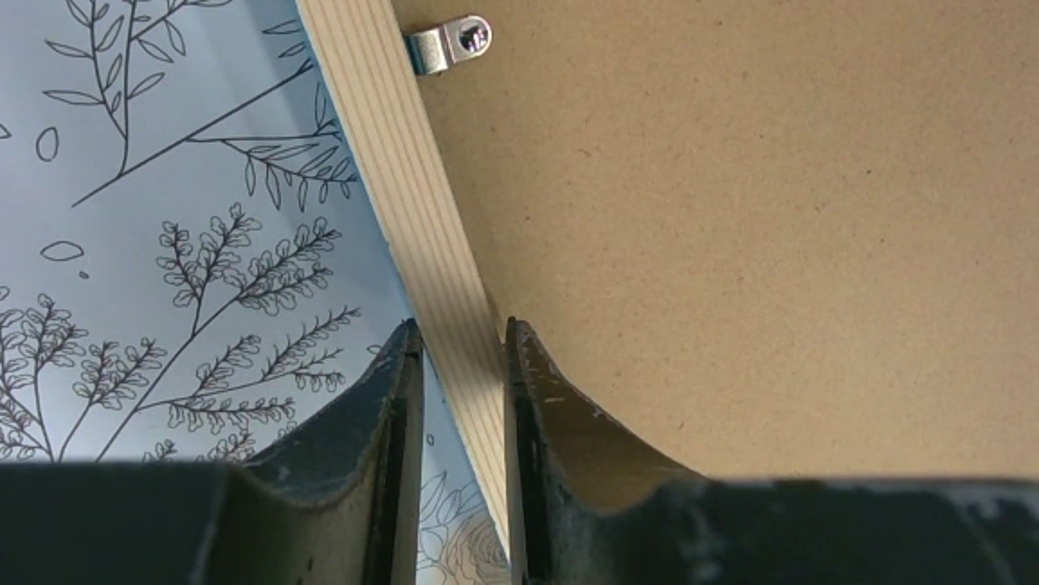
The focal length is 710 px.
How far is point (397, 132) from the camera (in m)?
0.126
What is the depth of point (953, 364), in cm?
20.6
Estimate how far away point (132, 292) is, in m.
0.140
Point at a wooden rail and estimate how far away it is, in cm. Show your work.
Pixel: (373, 105)
Edges: (366, 186), (440, 158)
Span in pixels = sqrt((440 - 366)^2 + (186 - 158)^2) = 79 px
Actual span: about 1.4 cm
Depth = focal length * actual span / span in pixels = 710 * 1.4 / 79 = 12.6 cm
